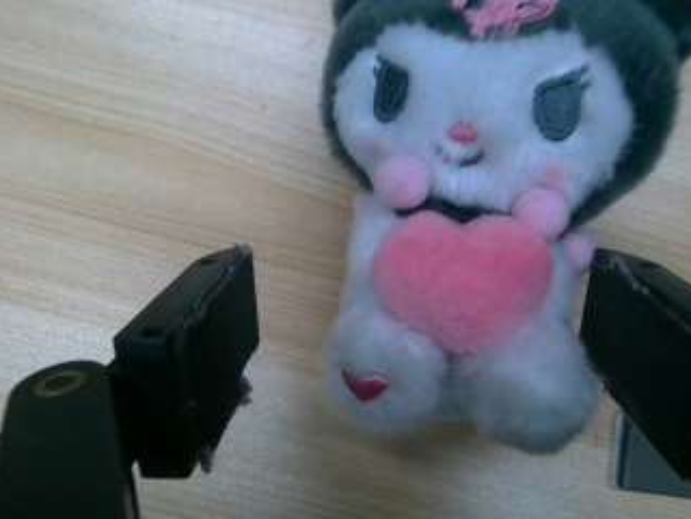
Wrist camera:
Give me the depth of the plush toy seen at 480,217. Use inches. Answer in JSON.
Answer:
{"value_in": 3.3}
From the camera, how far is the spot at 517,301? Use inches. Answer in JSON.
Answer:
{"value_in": 3.0}
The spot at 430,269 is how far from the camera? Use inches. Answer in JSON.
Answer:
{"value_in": 3.1}
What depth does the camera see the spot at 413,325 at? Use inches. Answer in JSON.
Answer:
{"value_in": 3.1}
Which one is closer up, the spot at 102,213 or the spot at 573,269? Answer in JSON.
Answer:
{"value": "spot at 573,269"}
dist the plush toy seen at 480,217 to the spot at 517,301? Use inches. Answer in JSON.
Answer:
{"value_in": 0.7}
